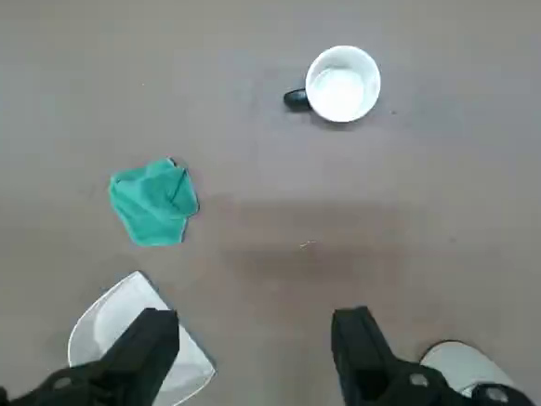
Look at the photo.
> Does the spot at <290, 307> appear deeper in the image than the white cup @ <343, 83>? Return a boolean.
true
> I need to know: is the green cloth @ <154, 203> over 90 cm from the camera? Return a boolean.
false
